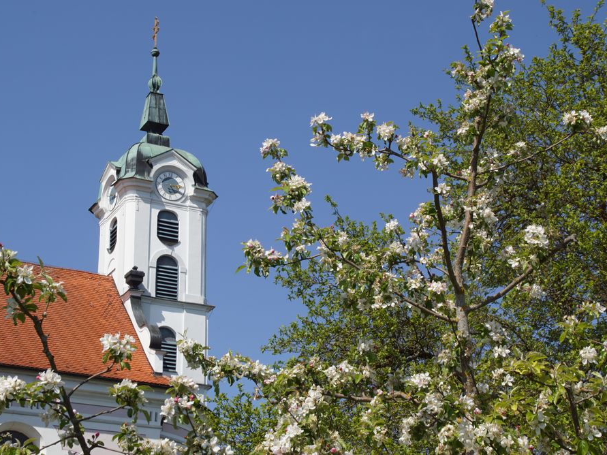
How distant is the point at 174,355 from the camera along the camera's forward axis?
28479 millimetres

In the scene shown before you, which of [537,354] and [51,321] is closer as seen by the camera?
[537,354]

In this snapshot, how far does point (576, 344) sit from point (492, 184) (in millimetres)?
2428

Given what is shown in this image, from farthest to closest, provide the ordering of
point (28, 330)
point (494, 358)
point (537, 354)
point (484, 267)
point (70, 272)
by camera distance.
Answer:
point (70, 272) > point (28, 330) > point (484, 267) > point (494, 358) > point (537, 354)

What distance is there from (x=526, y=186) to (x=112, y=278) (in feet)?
51.3

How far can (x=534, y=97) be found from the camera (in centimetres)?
2000

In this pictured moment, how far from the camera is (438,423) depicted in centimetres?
743

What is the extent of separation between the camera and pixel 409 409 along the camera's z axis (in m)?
14.2

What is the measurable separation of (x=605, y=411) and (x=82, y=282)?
23.8m

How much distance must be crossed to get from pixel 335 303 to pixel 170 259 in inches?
463

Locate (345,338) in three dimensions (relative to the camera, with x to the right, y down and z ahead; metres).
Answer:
(0.97, 2.56, 20.24)

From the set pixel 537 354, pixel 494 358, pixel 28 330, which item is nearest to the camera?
pixel 537 354

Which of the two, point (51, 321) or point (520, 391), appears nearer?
point (520, 391)

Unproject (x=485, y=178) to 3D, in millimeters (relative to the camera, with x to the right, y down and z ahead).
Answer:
(1884, -505, 9127)

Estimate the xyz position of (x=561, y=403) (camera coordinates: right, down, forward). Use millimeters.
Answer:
(2017, 1376, 6885)

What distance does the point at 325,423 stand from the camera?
25.5 ft

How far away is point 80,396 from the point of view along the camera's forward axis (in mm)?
22581

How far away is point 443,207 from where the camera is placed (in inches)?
364

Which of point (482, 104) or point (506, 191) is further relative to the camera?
point (506, 191)

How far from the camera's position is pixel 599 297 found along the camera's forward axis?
55.2 ft

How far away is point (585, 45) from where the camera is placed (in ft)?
66.1

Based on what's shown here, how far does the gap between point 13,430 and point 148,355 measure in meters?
5.18

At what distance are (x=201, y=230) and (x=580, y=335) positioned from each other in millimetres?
25929
